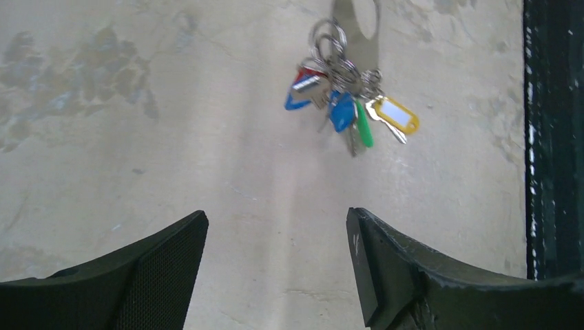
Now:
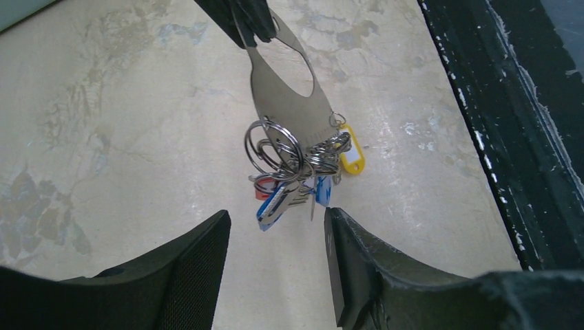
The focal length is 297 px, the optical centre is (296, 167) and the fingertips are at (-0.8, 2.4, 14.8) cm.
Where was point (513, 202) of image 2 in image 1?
[540, 195]
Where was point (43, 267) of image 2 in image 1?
[112, 118]
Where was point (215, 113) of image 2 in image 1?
[302, 31]
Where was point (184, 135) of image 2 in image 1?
[267, 42]
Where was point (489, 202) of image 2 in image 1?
[519, 189]
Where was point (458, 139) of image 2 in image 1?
[512, 128]
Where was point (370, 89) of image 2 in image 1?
[450, 56]
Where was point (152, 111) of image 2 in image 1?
[242, 9]
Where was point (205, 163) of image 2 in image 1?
[280, 73]
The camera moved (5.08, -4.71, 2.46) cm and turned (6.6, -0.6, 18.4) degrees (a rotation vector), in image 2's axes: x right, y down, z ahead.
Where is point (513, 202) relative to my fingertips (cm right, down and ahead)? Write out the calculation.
In image 1: (540, 195)
Lens distortion: small
Without the rotation = (540, 195) rotated by (-6.6, 0.6, -18.4) degrees = (548, 149)
Disparity in y = 149 - 202 = -53 px
Pixels from centre = 149 - 167 = -18 px
Depth = (focal length × move down - pixels from centre × move ahead) / disparity = (297 × (-4.71) - (-18) × 2.46) / (-53) = (-1398.87 - (-44.28)) / (-53) = -1354.59 / (-53) = 25.6 cm
Right of the camera ≈ 18.9 cm
Down from the camera ≈ 3.1 cm
From the fingertips = (right, down, depth) - fingertips = (18.9, 3.1, 25.6) - (-0.8, 2.4, 14.8) = (19.7, 0.7, 10.8) cm
If I closed now, would that point be between the fingertips? no
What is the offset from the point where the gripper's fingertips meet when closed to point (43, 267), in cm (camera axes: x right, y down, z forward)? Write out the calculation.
In image 1: (112, 118)
Lens distortion: small
Without the rotation = (112, 118) rotated by (-6.6, 0.6, -18.4) degrees = (116, 212)
Disparity in x = 116 - 43 = 73 px
Pixels from centre = 116 - 296 = -180 px
Depth = (focal length × move right - pixels from centre × move ahead) / disparity = (297 × 5.08 - (-180) × 2.46) / 73 = (1508.76 - (-442.8)) / 73 = 1951.56 / 73 = 26.7 cm
Right of the camera ≈ -23.1 cm
Down from the camera ≈ 9.1 cm
From the fingertips = (right, down, depth) - fingertips = (-23.1, 9.1, 26.7) - (-0.8, 2.4, 14.8) = (-22.3, 6.7, 11.9) cm
If I closed now, would that point be between the fingertips? no
